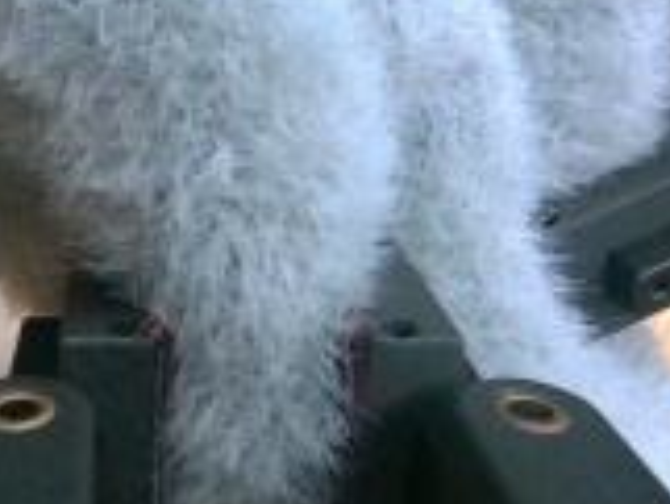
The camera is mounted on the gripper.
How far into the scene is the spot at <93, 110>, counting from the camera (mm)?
Looks like 77mm.
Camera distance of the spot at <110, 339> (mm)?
Estimated at 78mm.
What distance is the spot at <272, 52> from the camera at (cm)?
Around 8.1cm.
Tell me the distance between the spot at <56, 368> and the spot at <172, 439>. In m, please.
I get 0.013m.
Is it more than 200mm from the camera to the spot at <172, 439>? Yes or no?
no
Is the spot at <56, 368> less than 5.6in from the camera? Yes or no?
yes
